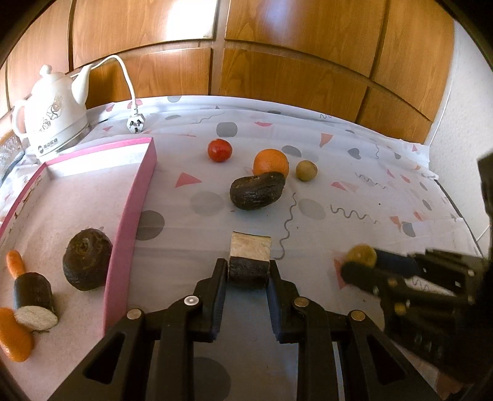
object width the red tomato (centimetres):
2.8
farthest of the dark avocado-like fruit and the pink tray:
dark avocado-like fruit
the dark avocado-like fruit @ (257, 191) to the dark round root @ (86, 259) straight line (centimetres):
13.2
